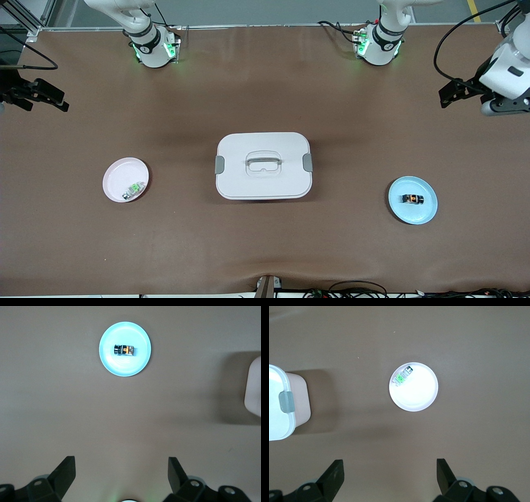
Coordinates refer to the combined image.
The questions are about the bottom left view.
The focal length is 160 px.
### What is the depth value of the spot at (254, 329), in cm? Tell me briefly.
The spot at (254, 329) sits 51.3 cm from the camera.

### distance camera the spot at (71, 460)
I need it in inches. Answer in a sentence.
In camera coordinates, the spot at (71, 460) has a depth of 5.7 in.

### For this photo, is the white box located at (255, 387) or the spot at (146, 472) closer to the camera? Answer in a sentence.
Between the white box located at (255, 387) and the spot at (146, 472), the one more in the foreground is the white box located at (255, 387).

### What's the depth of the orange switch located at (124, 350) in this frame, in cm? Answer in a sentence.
The camera is separated from the orange switch located at (124, 350) by 54.0 cm.

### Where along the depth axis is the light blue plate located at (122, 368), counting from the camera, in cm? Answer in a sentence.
The distance from the camera to the light blue plate located at (122, 368) is 58.3 cm.

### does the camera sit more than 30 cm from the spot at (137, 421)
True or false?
True

